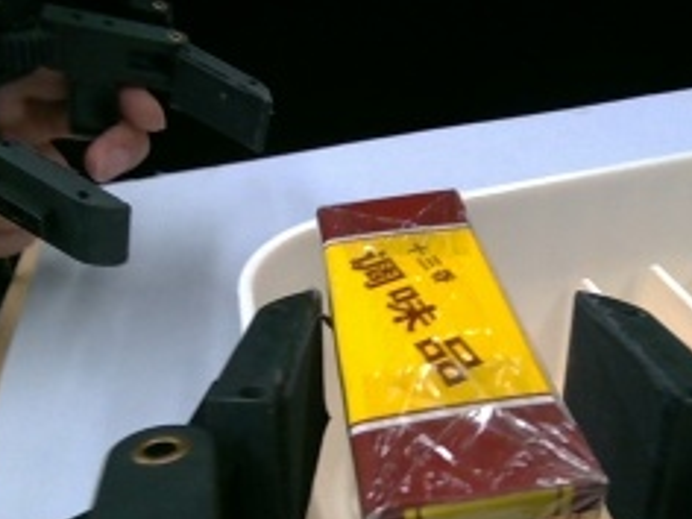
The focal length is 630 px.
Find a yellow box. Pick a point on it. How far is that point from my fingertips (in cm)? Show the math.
Where the fingertips would meet: at (437, 343), depth ≈ 11.0 cm
Yellow box: at (453, 411), depth ≈ 7.7 cm
Ahead = object depth - fingertip depth = 7.7 - 11.0 = -3.3 cm
Right of the fingertips ≈ -0.1 cm
Down from the fingertips ≈ 0.7 cm
Total distance = sqrt(ahead^2 + right^2 + down^2) = sqrt((-3.3)^2 + (-0.1)^2 + 0.7^2) = 3.4 cm
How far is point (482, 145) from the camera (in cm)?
37.7
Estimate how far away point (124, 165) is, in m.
0.251
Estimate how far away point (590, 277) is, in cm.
17.9
